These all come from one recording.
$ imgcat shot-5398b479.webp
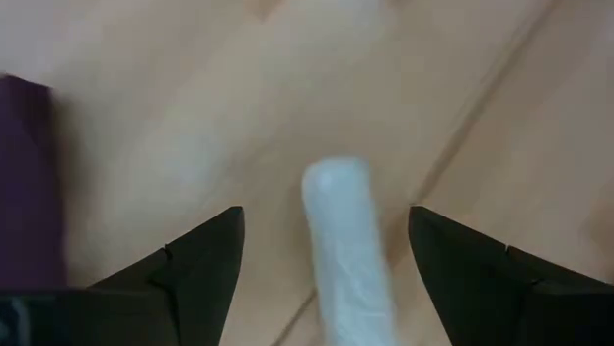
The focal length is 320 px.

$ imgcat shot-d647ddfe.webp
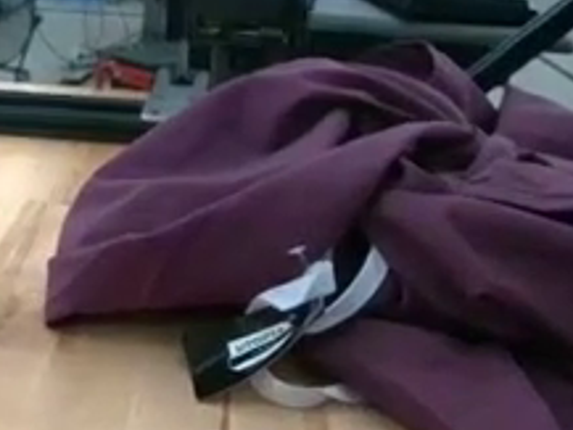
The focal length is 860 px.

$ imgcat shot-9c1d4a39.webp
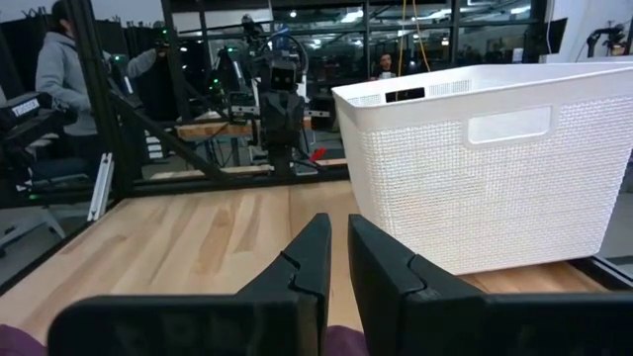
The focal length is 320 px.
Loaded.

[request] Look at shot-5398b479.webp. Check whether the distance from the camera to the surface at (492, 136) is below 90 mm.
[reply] No
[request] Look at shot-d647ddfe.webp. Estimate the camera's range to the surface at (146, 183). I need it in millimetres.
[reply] 505 mm
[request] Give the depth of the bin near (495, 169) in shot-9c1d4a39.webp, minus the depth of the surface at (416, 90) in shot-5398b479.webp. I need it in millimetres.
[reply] 182 mm
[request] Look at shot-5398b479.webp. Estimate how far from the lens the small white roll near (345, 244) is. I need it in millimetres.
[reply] 133 mm
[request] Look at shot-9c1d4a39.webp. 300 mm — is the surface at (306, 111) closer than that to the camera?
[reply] No
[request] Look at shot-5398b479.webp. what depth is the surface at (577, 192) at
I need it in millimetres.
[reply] 165 mm
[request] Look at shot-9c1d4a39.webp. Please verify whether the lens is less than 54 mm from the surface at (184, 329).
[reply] Yes
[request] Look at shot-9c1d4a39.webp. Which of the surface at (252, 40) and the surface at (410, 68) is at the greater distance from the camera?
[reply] The surface at (410, 68)
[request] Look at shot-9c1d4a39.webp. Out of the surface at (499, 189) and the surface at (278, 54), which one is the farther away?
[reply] The surface at (278, 54)
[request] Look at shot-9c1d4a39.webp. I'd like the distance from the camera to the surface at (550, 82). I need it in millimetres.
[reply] 294 mm
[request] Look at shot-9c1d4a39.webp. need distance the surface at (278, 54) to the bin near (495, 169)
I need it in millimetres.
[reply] 414 mm
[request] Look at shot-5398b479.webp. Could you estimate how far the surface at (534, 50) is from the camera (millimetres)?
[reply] 161 mm
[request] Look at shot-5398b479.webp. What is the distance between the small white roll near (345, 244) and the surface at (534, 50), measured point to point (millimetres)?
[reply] 137 mm
